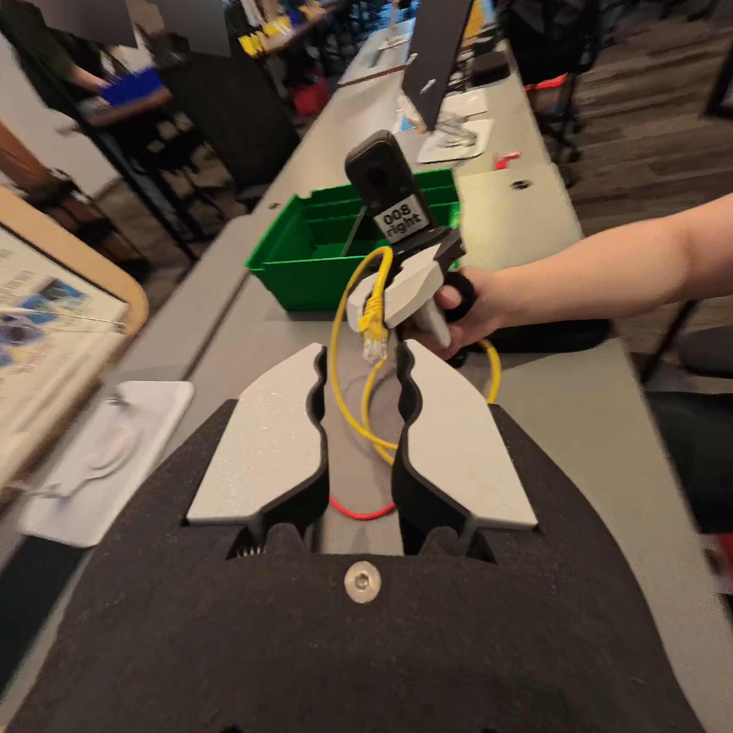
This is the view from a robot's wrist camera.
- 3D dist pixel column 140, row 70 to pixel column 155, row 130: 71.4 cm
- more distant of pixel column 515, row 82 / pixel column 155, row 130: Pixel column 155, row 130
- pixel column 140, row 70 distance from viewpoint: 168.7 cm
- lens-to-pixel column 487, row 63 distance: 105.2 cm
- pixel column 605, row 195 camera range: 159.7 cm
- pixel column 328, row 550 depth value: 29.0 cm
